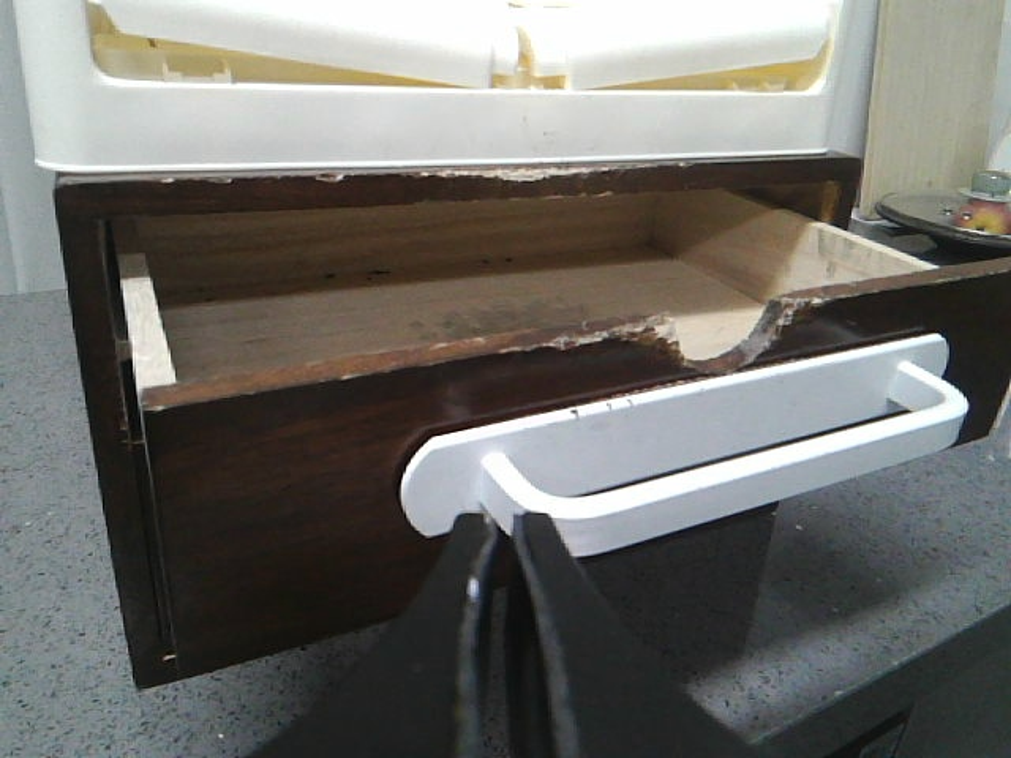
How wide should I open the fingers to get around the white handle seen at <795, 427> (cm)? ~3 cm.
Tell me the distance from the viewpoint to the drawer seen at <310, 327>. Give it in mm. ~350 mm.
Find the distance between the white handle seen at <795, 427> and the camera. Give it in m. ~0.20 m.
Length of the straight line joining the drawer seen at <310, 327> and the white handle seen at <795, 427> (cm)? ~22 cm.
